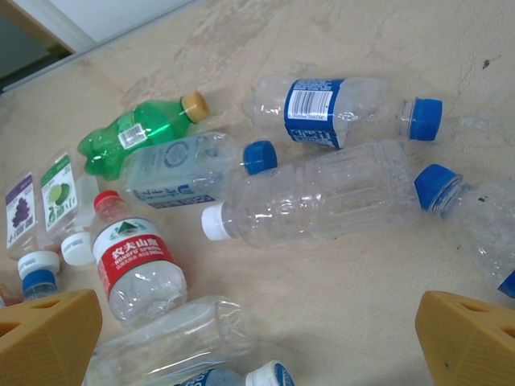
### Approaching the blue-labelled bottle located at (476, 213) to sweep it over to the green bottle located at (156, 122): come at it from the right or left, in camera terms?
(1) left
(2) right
(2) right

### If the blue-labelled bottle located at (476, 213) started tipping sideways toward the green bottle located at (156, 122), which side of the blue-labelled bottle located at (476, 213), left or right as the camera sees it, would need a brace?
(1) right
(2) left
(2) left

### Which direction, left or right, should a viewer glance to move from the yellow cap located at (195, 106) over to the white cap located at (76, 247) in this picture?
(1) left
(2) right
(1) left

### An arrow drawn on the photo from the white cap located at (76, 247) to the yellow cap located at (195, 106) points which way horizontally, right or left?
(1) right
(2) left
(1) right

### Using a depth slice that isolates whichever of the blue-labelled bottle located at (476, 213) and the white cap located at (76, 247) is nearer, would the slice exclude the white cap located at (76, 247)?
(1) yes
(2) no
(1) yes

